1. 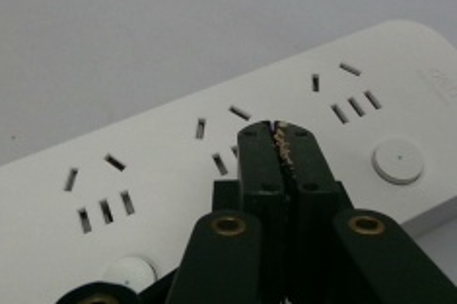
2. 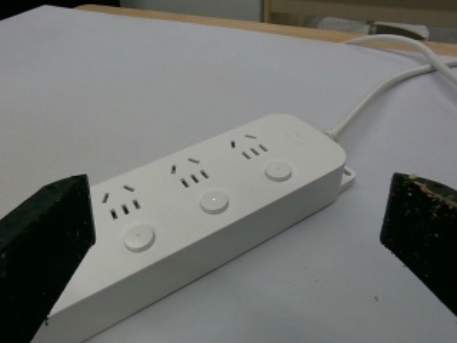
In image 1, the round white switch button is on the right.
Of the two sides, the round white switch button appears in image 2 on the left.
